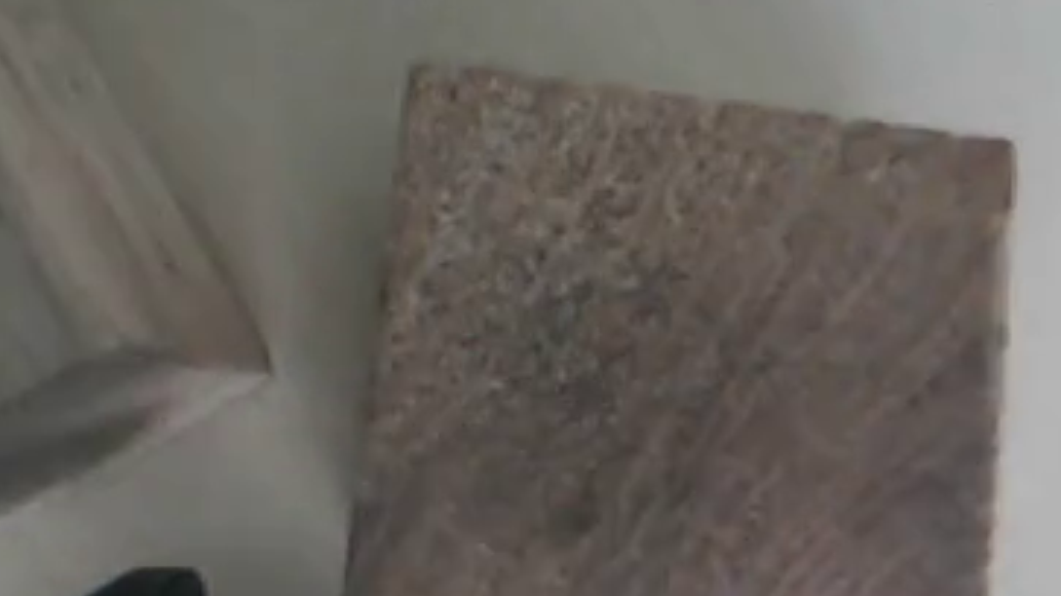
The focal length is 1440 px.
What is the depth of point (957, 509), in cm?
11.4
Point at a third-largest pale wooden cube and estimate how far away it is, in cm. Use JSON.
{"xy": [688, 404], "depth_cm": 11.3}
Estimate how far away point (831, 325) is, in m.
0.115
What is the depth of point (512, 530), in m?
0.110
